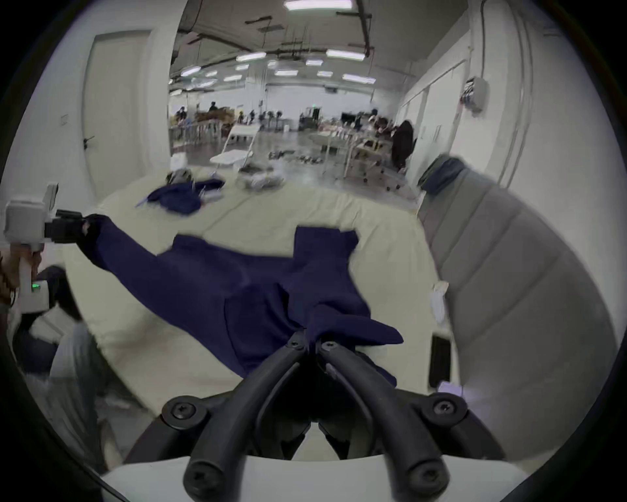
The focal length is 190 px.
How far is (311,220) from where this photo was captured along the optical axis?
69.7cm

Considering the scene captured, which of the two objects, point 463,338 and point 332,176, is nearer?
point 463,338

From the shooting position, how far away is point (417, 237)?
2.386 ft

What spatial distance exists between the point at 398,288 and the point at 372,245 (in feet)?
0.623

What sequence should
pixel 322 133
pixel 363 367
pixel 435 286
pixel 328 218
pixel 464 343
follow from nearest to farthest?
pixel 363 367 < pixel 464 343 < pixel 435 286 < pixel 328 218 < pixel 322 133

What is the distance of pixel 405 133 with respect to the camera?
2.187 m

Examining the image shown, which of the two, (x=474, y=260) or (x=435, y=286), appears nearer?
(x=474, y=260)

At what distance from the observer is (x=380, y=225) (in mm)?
753

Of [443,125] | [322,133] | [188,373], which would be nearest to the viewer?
[188,373]

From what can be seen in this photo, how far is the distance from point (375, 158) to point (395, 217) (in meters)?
2.449

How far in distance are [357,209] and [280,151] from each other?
12.038 feet

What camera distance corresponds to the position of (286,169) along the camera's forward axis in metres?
2.774

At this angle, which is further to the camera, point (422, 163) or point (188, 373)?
point (422, 163)

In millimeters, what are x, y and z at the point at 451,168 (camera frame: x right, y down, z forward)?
(535, -324, 546)

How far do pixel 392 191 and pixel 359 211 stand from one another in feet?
7.443

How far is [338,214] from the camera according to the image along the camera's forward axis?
0.763m

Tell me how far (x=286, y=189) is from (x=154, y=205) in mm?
677

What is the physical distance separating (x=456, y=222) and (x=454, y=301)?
0.260 metres

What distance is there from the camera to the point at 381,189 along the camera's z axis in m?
2.665

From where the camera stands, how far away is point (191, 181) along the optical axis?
0.731m

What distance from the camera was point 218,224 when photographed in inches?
23.62

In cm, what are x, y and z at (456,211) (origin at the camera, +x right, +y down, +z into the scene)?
(48.4, -13.7, 50.2)

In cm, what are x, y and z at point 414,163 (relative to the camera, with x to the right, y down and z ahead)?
(191.7, -167.6, 295.7)
